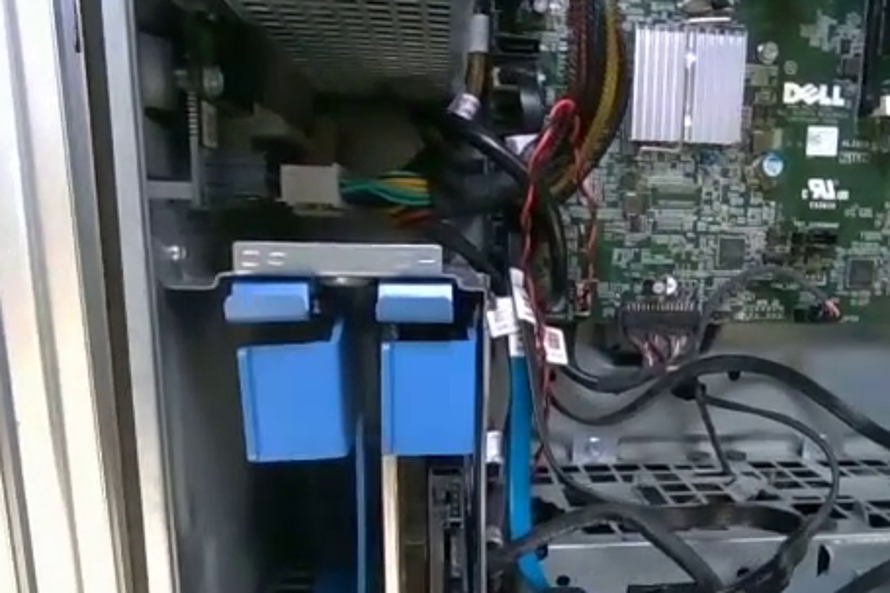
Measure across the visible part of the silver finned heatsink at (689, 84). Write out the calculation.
Physical size ~ 4.3 cm
Edge pixels: (689, 26), (689, 143)
Size in pixels = 143 - 26 = 117 px
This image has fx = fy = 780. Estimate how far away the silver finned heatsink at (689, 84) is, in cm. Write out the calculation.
Distance from the camera = focal length * physical size / size in pixels = 780 * 4.3 / 117 = 28.7 cm
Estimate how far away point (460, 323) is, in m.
0.176
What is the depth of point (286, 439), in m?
0.171
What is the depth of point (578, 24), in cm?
22.9
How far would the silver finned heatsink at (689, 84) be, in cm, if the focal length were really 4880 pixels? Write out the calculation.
Distance from the camera = focal length * physical size / size in pixels = 4880 * 4.3 / 117 = 179.4 cm
